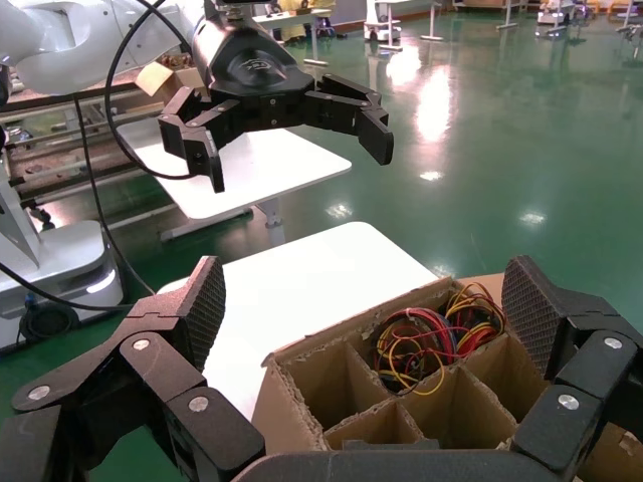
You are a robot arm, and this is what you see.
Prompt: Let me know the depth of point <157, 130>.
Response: Point <157, 130> sits about 202.2 centimeters away.

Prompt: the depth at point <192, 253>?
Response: About 229.6 centimeters from the camera.

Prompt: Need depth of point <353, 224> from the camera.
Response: 124.1 centimeters.

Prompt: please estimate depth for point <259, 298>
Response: I'd say 99.7 centimeters.

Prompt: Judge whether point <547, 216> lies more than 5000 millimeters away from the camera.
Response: no

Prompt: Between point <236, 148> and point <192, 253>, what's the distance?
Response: Approximately 76.1 centimeters.

